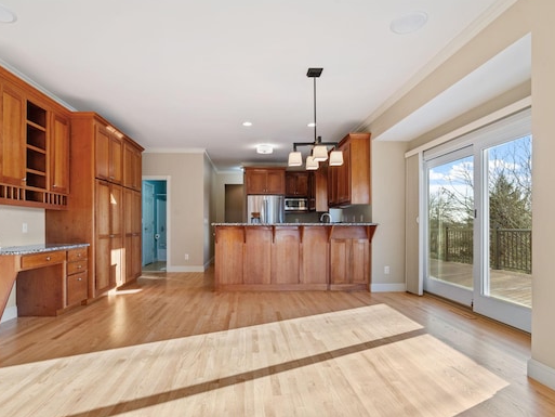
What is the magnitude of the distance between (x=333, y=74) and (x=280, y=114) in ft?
4.69

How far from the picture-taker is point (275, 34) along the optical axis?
2.83 m

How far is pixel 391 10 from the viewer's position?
2552 millimetres

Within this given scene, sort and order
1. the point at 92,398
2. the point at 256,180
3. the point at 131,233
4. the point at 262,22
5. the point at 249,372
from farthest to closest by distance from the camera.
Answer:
the point at 256,180, the point at 131,233, the point at 262,22, the point at 249,372, the point at 92,398

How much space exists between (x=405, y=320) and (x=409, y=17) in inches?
112

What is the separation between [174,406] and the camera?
177 cm

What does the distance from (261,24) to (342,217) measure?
5319 mm

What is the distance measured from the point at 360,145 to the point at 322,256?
184cm

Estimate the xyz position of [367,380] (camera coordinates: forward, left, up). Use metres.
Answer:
(2.14, -0.58, -1.12)

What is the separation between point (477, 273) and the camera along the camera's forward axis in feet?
12.5

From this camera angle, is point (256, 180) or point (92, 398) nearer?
point (92, 398)

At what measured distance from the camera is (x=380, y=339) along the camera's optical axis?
9.67 feet

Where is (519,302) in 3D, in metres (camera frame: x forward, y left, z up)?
(3.28, -2.34, -0.91)

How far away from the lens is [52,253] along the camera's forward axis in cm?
336

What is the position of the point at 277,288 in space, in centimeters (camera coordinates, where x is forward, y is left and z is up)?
(508, 1, -124)

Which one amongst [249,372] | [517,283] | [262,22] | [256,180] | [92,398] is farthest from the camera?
[256,180]

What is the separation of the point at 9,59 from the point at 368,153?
4.62 meters

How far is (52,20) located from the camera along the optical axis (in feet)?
8.38

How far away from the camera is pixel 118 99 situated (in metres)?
4.23

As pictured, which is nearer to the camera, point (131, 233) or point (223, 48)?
point (223, 48)

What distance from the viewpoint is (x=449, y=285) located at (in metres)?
4.38

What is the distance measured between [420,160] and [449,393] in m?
3.53

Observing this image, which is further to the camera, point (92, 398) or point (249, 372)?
point (249, 372)
